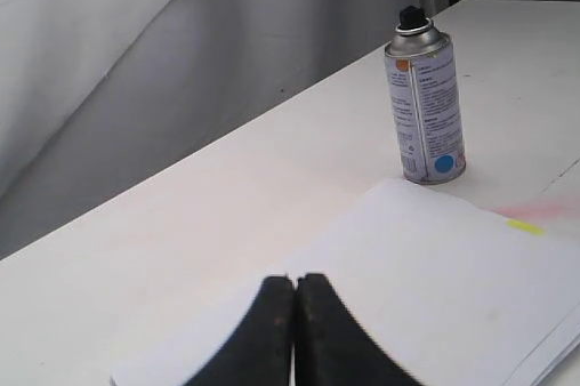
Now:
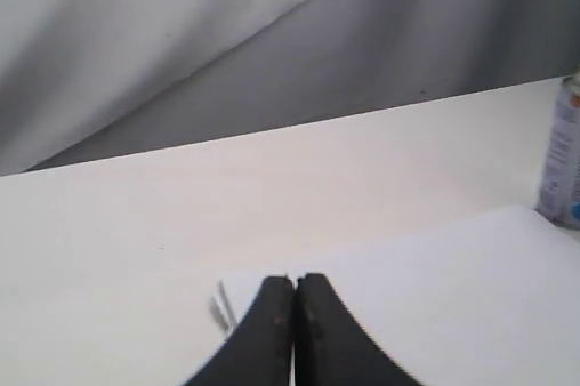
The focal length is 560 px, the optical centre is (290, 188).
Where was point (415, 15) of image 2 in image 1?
[247, 21]
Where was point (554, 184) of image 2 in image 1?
[410, 148]
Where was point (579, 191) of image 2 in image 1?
[434, 147]
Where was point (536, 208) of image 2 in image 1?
[403, 176]
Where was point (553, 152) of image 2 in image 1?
[399, 119]
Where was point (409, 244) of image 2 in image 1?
[298, 256]
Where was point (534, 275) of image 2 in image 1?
[420, 243]
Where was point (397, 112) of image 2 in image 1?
[257, 122]
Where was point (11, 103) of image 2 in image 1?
out of view
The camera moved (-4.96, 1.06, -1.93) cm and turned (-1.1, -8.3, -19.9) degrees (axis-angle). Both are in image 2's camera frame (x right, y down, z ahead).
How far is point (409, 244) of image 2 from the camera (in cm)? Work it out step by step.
Same point in image 1: (298, 256)
Lens distortion: small
With the camera's turn undone = (298, 256) rotated by (1.1, 8.3, 19.9) degrees = (356, 259)
Shift in x = 356 - 409 = -53 px
Pixels from centre = 356 - 290 = 66 px
Depth = (focal length · move right - pixels from centre · move ahead) / shift = (560 · (-4.96) - 66 · (-1.93)) / (-53) = (-2777.6 - (-127.38)) / (-53) = -2650.22 / (-53) = 50.0 cm
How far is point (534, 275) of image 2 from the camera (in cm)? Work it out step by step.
Same point in image 1: (420, 243)
Lens distortion: small
With the camera's turn undone = (420, 243) rotated by (1.1, 8.3, 19.9) degrees = (481, 291)
Shift in x = 481 - 534 = -53 px
Pixels from centre = 481 - 290 = 191 px
Depth = (focal length · move right - pixels from centre · move ahead) / shift = (560 · (-4.96) - 191 · (-1.93)) / (-53) = (-2777.6 - (-368.63)) / (-53) = -2408.97 / (-53) = 45.5 cm
